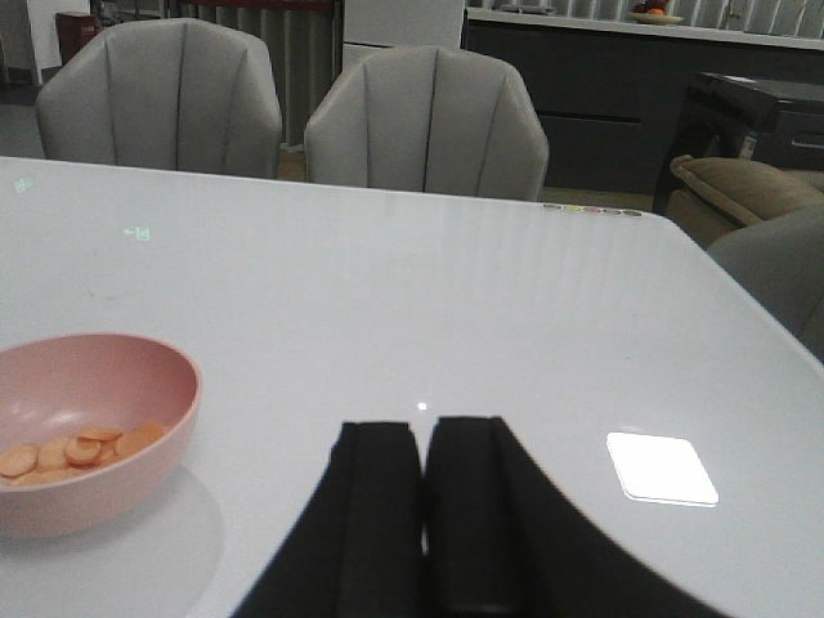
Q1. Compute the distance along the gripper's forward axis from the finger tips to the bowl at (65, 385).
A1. 0.233 metres forward.

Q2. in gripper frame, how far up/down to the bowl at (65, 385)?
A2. Go 0.111 metres down.

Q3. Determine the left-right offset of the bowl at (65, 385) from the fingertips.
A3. Roughly 0.206 metres left for the bowl at (65, 385).

